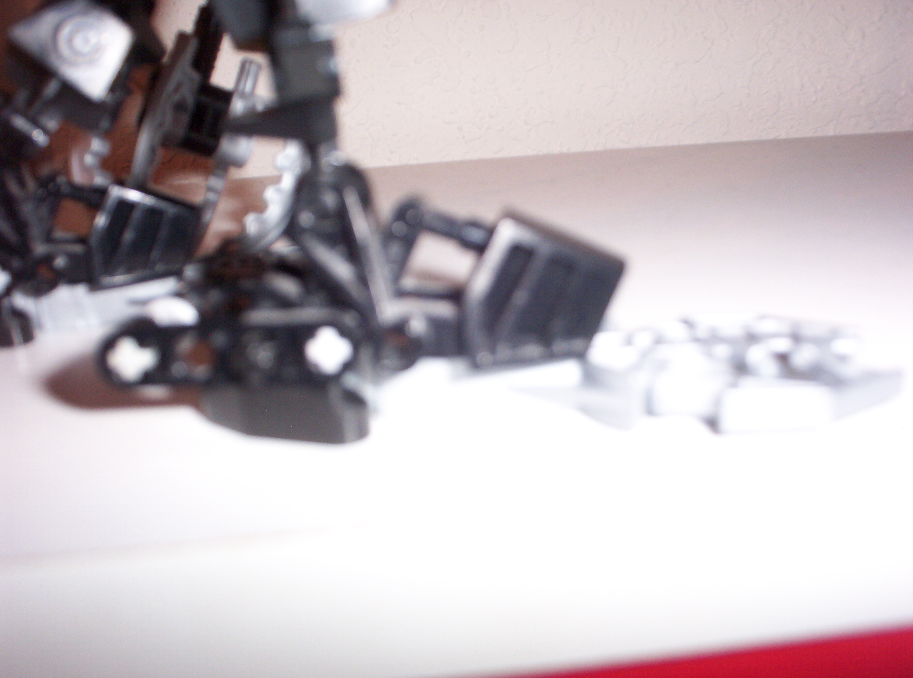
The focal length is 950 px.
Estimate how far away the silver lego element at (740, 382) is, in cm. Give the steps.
Opposite edges: (582, 376), (902, 376)
True span ≈ 4.2 cm
Apparent span = 902 − 582 = 320 px
Distance from the camera = focal length × true span ÷ apparent span = 950 × 4.2 ÷ 320 = 12.5 cm
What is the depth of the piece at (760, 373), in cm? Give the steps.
Opposite edges: (584, 373), (901, 373)
True span ≈ 4.2 cm
Apparent span = 901 − 584 = 317 px
Distance from the camera = focal length × true span ÷ apparent span = 950 × 4.2 ÷ 317 = 12.6 cm
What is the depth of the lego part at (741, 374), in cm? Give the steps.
Opposite edges: (584, 372), (901, 372)
True span ≈ 4.2 cm
Apparent span = 901 − 584 = 317 px
Distance from the camera = focal length × true span ÷ apparent span = 950 × 4.2 ÷ 317 = 12.6 cm
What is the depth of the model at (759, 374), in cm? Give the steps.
Opposite edges: (582, 376), (902, 376)
True span ≈ 4.2 cm
Apparent span = 902 − 582 = 320 px
Distance from the camera = focal length × true span ÷ apparent span = 950 × 4.2 ÷ 320 = 12.5 cm
